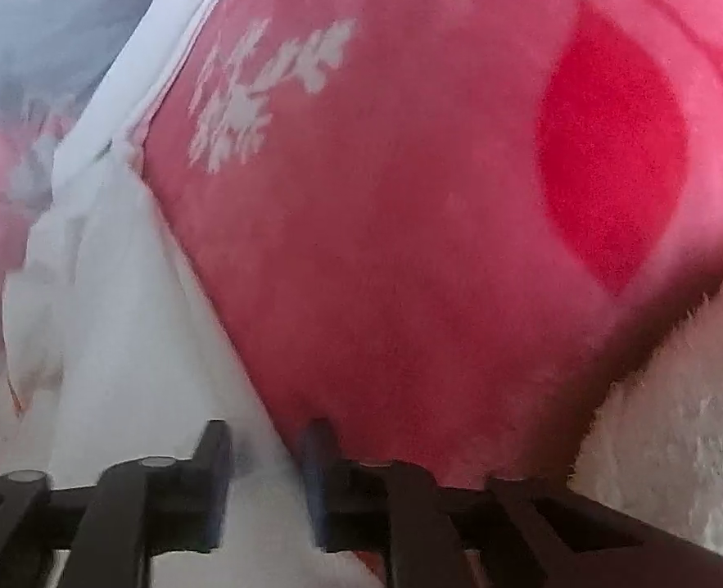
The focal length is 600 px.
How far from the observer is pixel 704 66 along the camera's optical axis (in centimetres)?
11.1

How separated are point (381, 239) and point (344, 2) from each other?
9.7 cm

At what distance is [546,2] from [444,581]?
4.78 inches

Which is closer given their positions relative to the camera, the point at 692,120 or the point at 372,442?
the point at 692,120

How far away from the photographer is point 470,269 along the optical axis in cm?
13.7

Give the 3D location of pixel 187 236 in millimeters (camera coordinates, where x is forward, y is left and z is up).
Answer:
(251, 73, 25)

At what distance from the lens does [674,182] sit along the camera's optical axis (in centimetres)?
11.8

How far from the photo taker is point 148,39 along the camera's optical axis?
14.18 inches

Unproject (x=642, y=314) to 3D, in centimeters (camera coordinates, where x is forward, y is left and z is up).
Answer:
(12.5, -6.2, -0.4)

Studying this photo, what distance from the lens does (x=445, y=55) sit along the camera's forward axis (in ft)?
0.480

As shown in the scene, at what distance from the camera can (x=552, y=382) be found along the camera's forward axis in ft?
0.432

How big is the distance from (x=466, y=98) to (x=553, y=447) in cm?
8.4

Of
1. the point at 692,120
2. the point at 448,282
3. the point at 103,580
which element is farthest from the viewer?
the point at 448,282

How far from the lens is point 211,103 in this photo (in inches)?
11.10

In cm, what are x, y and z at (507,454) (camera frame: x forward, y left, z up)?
(13.7, -3.5, -3.7)

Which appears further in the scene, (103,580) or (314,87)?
(314,87)

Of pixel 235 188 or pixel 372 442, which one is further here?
pixel 235 188

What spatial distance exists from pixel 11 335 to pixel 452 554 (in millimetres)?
412

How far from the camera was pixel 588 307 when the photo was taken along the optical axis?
0.127m

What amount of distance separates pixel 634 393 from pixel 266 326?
0.109 metres

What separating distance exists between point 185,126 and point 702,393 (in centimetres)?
28.0

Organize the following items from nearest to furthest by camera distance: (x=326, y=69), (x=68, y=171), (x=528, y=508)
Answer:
(x=528, y=508)
(x=326, y=69)
(x=68, y=171)

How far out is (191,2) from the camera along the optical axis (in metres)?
0.349
